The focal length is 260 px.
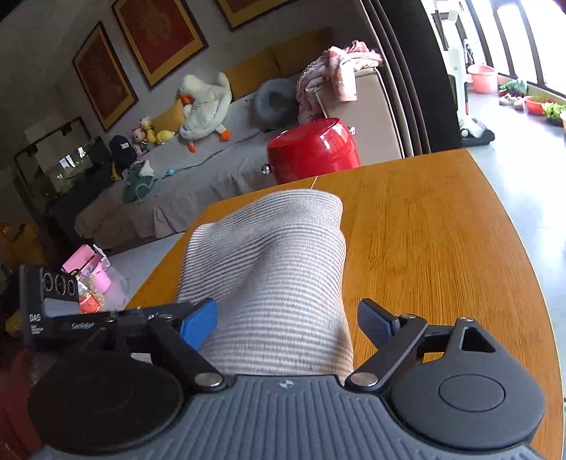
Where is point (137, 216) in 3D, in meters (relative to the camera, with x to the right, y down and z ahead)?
(-0.982, -0.158, 1.534)

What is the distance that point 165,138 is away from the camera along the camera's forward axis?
1.877m

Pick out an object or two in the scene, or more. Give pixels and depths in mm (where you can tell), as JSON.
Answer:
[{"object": "sofa", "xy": [184, 166]}, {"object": "red pot", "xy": [313, 150], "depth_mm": 641}, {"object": "garment", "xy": [276, 265]}]

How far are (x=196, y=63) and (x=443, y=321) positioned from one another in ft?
7.039

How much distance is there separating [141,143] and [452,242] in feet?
8.693

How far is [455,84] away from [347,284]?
5.570ft

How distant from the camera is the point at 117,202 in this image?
2.031 m

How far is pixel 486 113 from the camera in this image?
166.9cm

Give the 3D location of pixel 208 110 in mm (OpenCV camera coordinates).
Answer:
(-530, -876, 1580)

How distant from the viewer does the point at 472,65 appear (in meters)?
2.261

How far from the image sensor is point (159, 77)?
1.718m

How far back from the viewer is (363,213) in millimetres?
311

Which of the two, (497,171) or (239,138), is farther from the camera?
(239,138)

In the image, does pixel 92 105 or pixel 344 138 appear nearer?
pixel 344 138

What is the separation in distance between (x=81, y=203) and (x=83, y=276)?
1.999 m

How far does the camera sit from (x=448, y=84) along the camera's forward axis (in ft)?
3.335

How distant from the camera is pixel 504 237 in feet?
0.606

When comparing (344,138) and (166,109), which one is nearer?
(344,138)
